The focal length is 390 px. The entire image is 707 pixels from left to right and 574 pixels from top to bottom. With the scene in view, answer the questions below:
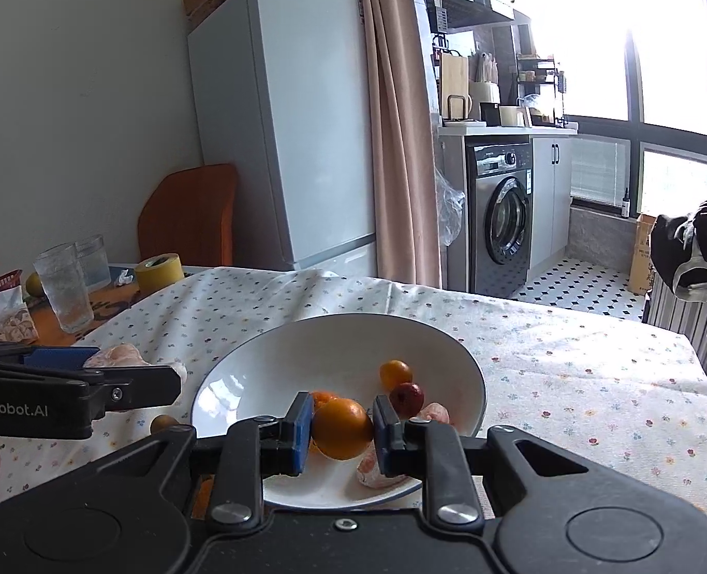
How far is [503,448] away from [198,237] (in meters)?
1.20

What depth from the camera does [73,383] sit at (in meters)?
0.10

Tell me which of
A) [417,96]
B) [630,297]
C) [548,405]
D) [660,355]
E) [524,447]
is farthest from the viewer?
[630,297]

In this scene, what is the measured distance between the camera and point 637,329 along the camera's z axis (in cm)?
33.7

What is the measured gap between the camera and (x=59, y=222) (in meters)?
1.02

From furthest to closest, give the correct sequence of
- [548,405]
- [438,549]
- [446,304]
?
1. [446,304]
2. [548,405]
3. [438,549]

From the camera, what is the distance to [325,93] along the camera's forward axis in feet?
3.33

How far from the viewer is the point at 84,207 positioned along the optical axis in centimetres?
107.7

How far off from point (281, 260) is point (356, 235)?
260 millimetres

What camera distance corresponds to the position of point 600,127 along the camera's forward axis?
6.681ft

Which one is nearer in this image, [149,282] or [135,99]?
[149,282]

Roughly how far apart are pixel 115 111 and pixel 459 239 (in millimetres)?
1435

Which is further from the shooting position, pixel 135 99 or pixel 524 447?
pixel 135 99

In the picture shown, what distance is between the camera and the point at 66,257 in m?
0.44

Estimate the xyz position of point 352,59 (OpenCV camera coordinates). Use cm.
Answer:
(-0.1, -70.0, 103.8)

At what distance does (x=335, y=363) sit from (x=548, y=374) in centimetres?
18.6

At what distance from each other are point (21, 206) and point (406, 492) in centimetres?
139.6

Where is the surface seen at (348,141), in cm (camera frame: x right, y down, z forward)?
(-1.5, -44.1, 111.0)

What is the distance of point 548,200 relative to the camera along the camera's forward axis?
2.07m

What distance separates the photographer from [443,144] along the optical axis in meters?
1.48

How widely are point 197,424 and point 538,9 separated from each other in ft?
9.53

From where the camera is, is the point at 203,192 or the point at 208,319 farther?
the point at 203,192

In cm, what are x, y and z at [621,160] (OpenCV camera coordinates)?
(178.4, -87.3, 202.4)
